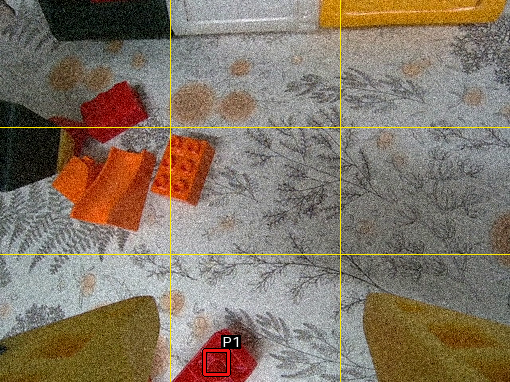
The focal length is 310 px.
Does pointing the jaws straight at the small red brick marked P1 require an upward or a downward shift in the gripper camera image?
down

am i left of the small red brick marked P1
no

